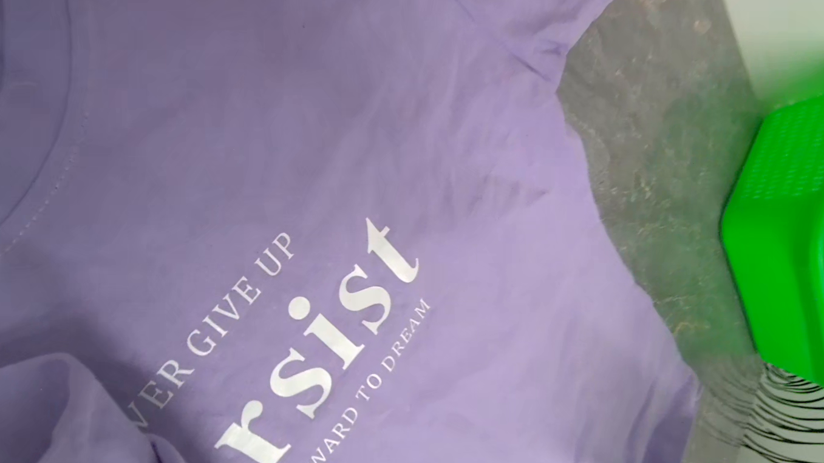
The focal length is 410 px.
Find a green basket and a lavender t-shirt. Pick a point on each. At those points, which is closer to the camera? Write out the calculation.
Green basket: pixel (805, 216), depth ~ 39.4 cm
Lavender t-shirt: pixel (243, 229), depth ~ 17.7 cm
Depths: 17.7 < 39.4
Answer: lavender t-shirt
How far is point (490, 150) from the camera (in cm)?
25.4
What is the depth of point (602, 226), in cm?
33.2
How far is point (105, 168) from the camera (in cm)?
14.8
